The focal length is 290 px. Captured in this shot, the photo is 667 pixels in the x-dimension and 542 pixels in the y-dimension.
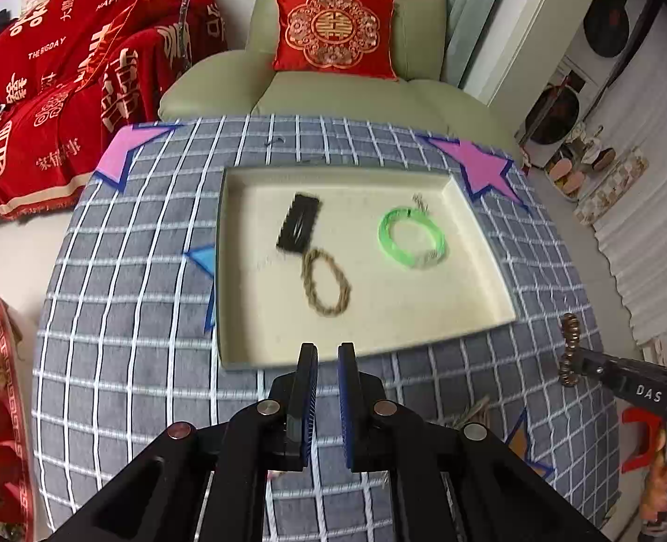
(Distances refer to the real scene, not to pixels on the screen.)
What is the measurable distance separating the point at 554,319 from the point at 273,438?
0.411m

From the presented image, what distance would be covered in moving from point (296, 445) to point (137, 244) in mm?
287

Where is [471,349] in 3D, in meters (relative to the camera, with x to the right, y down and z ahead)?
(0.144, 0.081, 0.269)

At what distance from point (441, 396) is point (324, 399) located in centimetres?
11.1

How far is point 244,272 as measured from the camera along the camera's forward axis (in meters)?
0.261

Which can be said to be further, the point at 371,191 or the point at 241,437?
the point at 371,191

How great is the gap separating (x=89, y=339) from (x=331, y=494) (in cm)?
26.0

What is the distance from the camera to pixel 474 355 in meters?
0.266

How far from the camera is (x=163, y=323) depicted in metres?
0.224

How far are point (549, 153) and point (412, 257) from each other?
2.112m

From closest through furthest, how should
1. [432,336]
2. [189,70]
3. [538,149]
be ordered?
[432,336]
[189,70]
[538,149]

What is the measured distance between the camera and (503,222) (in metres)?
0.385

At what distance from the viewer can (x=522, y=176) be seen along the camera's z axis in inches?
18.96

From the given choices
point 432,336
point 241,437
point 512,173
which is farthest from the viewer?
point 512,173

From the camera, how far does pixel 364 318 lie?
0.261 metres

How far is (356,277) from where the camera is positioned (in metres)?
0.281

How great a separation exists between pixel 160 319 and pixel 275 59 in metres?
0.914

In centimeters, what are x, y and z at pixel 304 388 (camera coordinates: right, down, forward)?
(-0.9, 3.7, 8.4)

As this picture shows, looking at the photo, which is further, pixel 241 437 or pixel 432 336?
pixel 432 336

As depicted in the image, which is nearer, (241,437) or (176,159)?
(241,437)

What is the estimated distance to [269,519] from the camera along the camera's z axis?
0.161 m

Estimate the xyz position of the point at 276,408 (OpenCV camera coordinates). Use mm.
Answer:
(-16, 39, 74)

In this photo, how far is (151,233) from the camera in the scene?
26.7 centimetres
